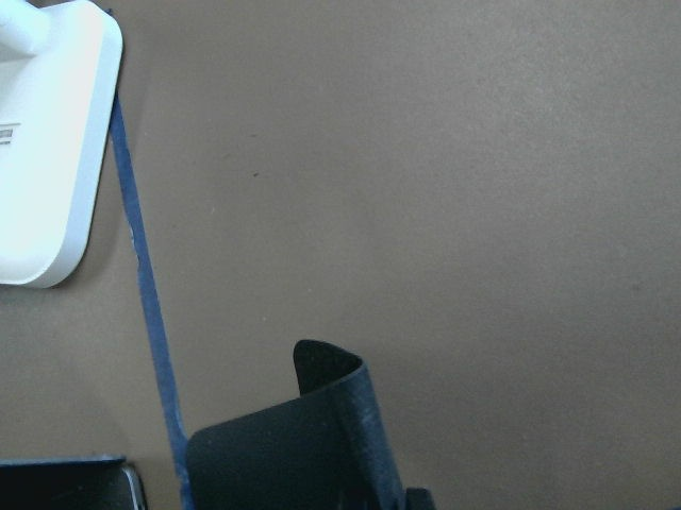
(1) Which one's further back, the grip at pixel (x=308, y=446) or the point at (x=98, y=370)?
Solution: The point at (x=98, y=370)
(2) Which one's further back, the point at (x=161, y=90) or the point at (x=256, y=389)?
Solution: The point at (x=161, y=90)
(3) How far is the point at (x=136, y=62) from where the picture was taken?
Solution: ~11.3 inches
